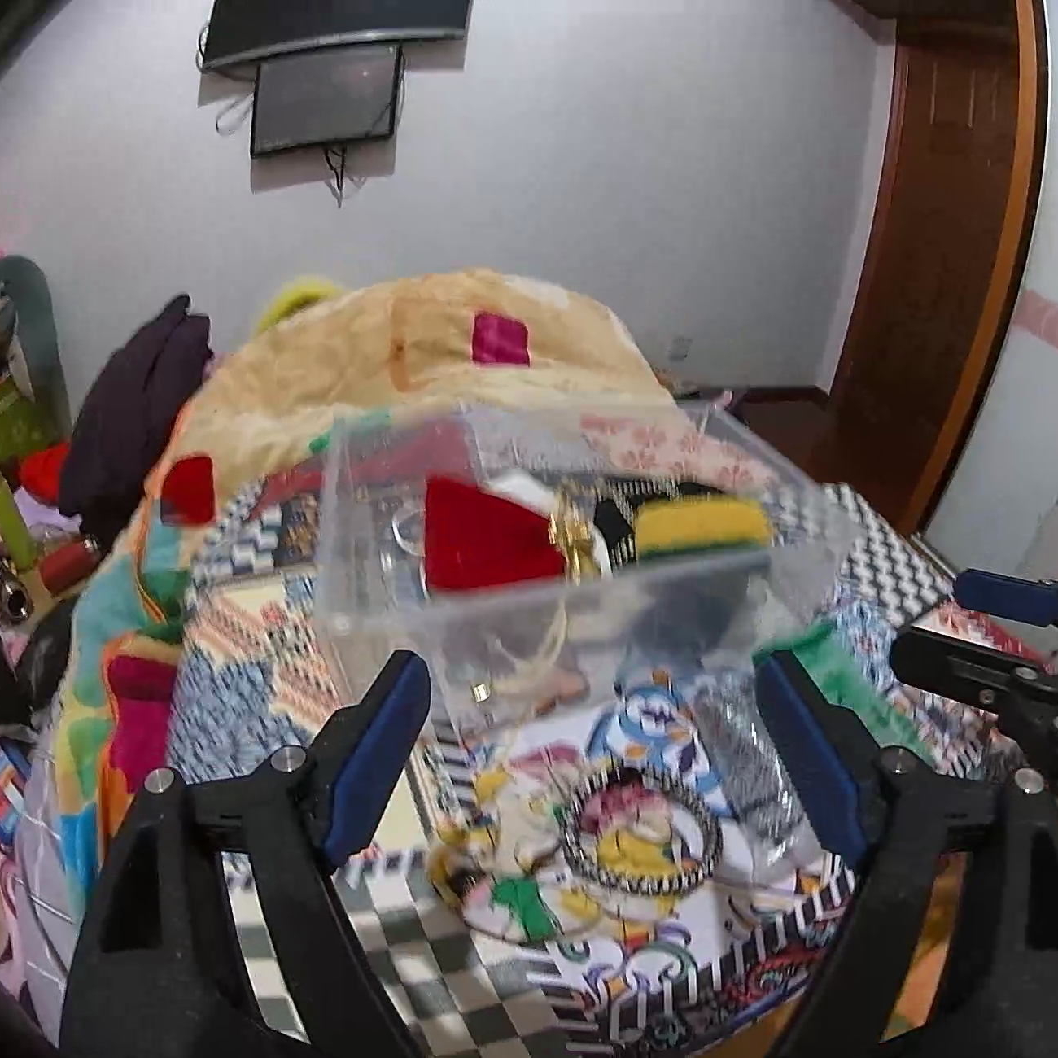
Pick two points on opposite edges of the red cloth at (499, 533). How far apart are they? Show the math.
Real span ≈ 5.9 cm
Edges: (424, 533), (548, 533)
Span in the image = 548 - 424 = 124 px
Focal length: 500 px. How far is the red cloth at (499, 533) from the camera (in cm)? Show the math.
Distance from the camera = focal length · real span / span in the image = 500 · 5.9 / 124 = 23.8 cm
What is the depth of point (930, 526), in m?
1.200
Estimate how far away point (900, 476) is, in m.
1.771
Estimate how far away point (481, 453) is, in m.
0.301
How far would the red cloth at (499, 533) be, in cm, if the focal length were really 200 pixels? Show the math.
Distance from the camera = focal length · real span / span in the image = 200 · 5.9 / 124 = 9.5 cm
